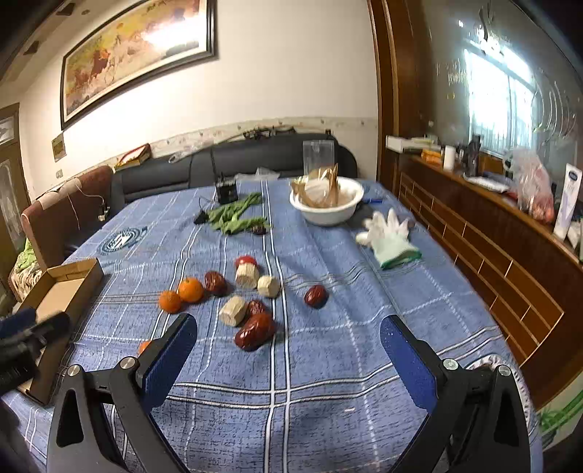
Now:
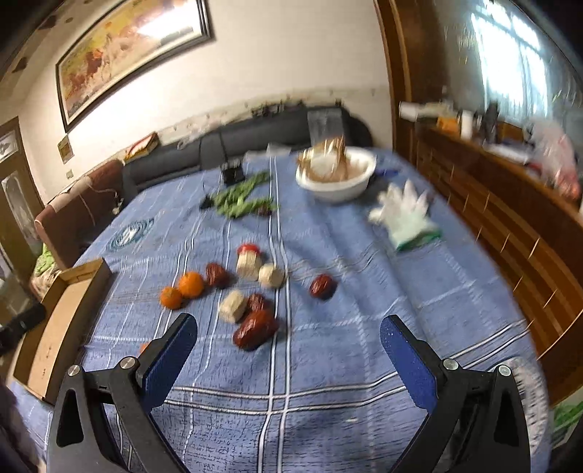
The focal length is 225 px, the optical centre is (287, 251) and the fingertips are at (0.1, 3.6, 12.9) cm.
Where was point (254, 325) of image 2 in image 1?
[257, 326]
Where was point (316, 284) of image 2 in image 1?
[310, 294]
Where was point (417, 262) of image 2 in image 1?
[400, 278]
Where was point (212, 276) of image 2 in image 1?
[212, 283]
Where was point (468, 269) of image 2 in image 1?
[445, 284]
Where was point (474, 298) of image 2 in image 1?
[451, 307]
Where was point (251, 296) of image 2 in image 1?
[251, 302]
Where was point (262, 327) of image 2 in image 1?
[264, 328]
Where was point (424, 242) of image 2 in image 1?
[405, 261]
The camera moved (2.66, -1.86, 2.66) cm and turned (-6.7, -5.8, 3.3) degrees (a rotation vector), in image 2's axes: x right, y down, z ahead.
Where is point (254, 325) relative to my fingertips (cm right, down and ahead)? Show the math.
In image 1: (257, 326)
Lens distortion: small
Without the rotation = (257, 326) rotated by (6.7, 5.8, -3.3) degrees = (284, 298)
Shift in x = 284 − 254 = 30 px
Pixels from centre = 284 − 287 = -3 px
Depth = (focal length × move right − pixels from centre × move ahead) / shift = (225 × 2.66 − (-3) × 2.66) / 30 = (598.5 − (-7.98)) / 30 = 606.48 / 30 = 20.2 cm
Right of the camera ≈ -3.2 cm
Down from the camera ≈ 7.0 cm
From the fingertips = (right, down, depth) − fingertips = (-3.2, 7.0, 20.2) − (0.1, 3.6, 12.9) = (-3.3, 3.4, 7.3) cm
Would the fingertips close on that exact spot? no
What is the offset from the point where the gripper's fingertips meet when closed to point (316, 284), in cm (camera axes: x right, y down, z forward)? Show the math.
In image 1: (310, 294)
Lens distortion: small
Without the rotation = (310, 294) rotated by (6.7, 5.8, -3.3) degrees = (335, 266)
Shift in x = 335 − 316 = 19 px
Pixels from centre = 335 − 287 = 48 px
Depth = (focal length × move right − pixels from centre × move ahead) / shift = (225 × 2.66 − 48 × 2.66) / 19 = (598.5 − 127.68) / 19 = 470.82 / 19 = 24.8 cm
Right of the camera = (x − centre x) × depth / focal length = (316 − 287) × 24.8 / 225 = 3.2 cm
Down from the camera = (y − centre y) × depth / focal length = (284 − 251) × 24.8 / 225 = 3.6 cm
From the fingertips = (right, down, depth) − fingertips = (3.2, 3.6, 24.8) − (0.1, 3.6, 12.9) = (3.1, 0.0, 11.9) cm
Would the fingertips close on that exact spot? no
